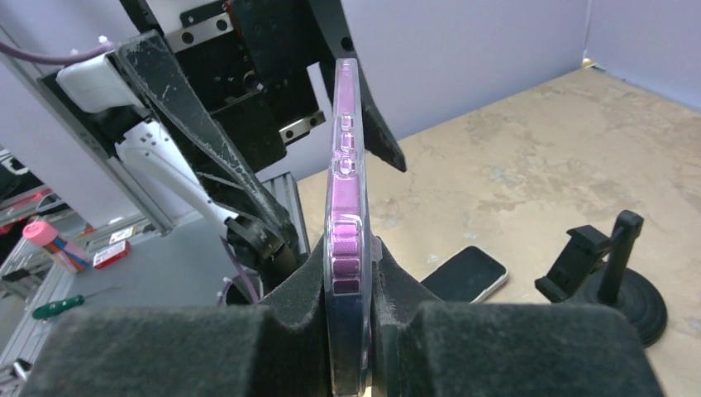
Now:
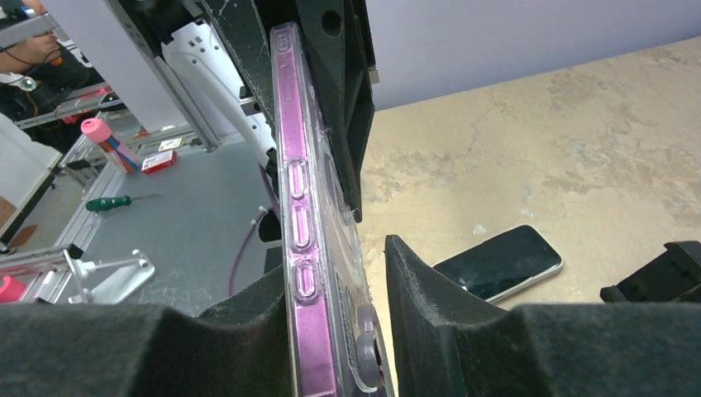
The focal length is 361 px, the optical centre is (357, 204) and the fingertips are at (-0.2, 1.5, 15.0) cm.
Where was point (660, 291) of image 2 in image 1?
[576, 271]
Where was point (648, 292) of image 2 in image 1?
[569, 275]
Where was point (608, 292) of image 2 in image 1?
[541, 282]
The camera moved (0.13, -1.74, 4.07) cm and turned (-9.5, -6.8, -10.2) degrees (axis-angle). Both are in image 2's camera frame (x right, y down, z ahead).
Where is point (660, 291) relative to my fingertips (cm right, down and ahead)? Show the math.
In image 1: (576, 271)
Lens distortion: small
Without the rotation = (576, 271) rotated by (9.5, 6.8, 10.2) degrees = (621, 257)
Disparity in x = 621 - 660 = -39 px
Pixels from centre = 621 - 357 = 264 px
Depth = (focal length * move right - pixels from centre * move ahead) / disparity = (361 * 0.13 - 264 * 4.07) / (-39) = (46.93 - 1074.48) / (-39) = -1027.55 / (-39) = 26.3 cm
Right of the camera: about 22.5 cm
Down from the camera: about 6.4 cm
From the fingertips = (right, down, depth) - fingertips = (22.5, 6.4, 26.3) - (-0.2, 1.5, 15.0) = (22.7, 4.9, 11.3) cm
Between the fingers? no
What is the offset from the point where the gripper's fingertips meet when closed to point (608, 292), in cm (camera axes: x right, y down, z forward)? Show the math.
In image 1: (541, 282)
Lens distortion: small
Without the rotation = (541, 282) rotated by (9.5, 6.8, 10.2) degrees = (579, 261)
Disparity in y = 261 - 292 = -31 px
Pixels from centre = 261 - 204 = 57 px
Depth = (focal length * move down - pixels from centre * move ahead) / disparity = (361 * (-1.74) - 57 * 4.07) / (-31) = (-628.14 - 231.99) / (-31) = -860.13 / (-31) = 27.7 cm
Right of the camera: about 19.6 cm
Down from the camera: about 6.9 cm
From the fingertips = (right, down, depth) - fingertips = (19.6, 6.9, 27.7) - (-0.2, 1.5, 15.0) = (19.8, 5.4, 12.7) cm
Between the fingers? no
